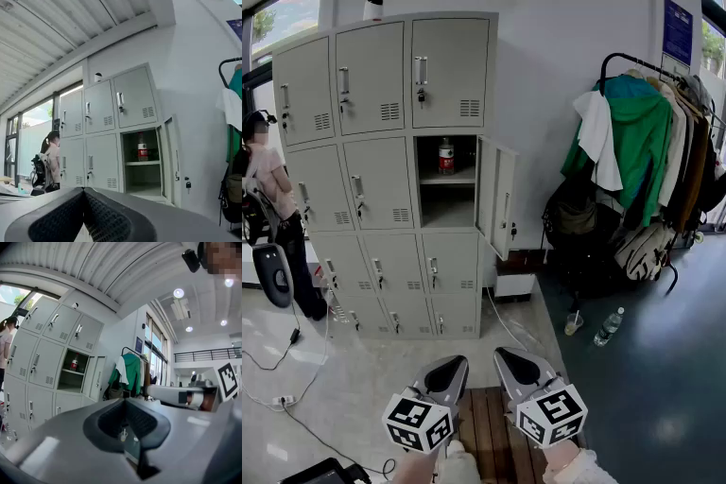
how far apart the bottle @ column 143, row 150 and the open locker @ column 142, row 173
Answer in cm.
approx 35.4 centimeters
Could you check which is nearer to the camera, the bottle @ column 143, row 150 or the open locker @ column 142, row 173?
The closer one is the bottle.
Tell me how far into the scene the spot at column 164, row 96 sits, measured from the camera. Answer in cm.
Approximately 124.7 centimeters.
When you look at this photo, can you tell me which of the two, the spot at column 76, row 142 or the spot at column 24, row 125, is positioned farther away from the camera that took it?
The spot at column 24, row 125, it's more distant.
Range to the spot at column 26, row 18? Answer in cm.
96.4 centimeters, roughly.
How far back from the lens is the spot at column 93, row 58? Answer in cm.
Depth: 169.3 centimeters.
